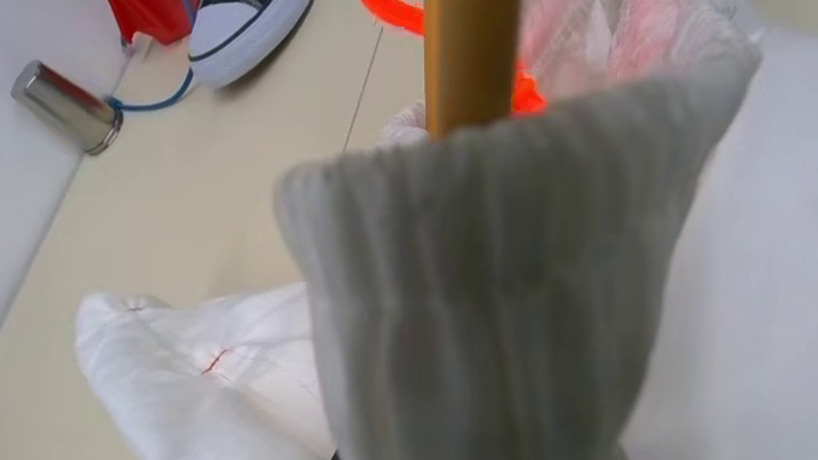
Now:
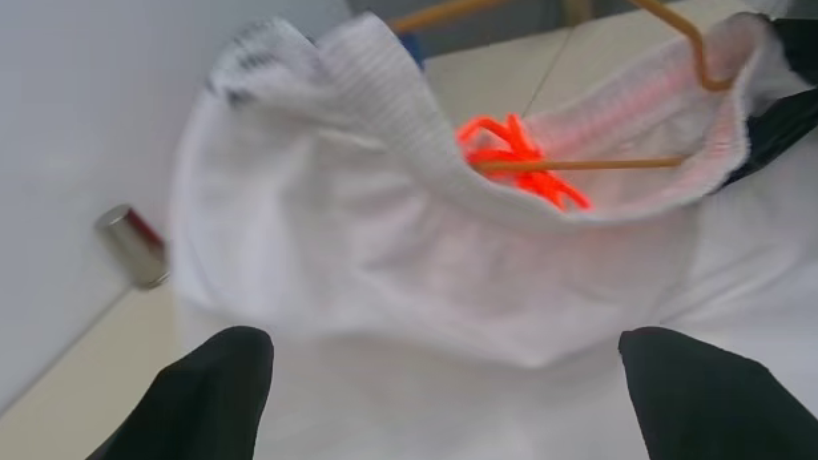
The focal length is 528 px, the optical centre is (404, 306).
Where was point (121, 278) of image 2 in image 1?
[68, 149]
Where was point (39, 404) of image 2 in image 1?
[38, 284]
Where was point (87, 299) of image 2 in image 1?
[42, 178]
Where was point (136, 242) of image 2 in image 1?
[65, 104]
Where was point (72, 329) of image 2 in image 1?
[40, 210]
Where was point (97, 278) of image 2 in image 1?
[43, 153]
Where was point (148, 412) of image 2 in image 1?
on the gripper
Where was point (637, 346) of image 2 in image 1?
on the gripper
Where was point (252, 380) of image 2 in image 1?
on the gripper
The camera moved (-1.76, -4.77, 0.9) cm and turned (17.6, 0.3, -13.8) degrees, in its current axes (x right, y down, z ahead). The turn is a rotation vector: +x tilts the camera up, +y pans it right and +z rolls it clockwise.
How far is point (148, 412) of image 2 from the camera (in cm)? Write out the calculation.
In image 1: it moves with the camera, so can't triangulate
Depth ≈ 6.7 cm
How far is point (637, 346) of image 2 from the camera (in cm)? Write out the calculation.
In image 1: it moves with the camera, so can't triangulate
Depth ≈ 9.6 cm
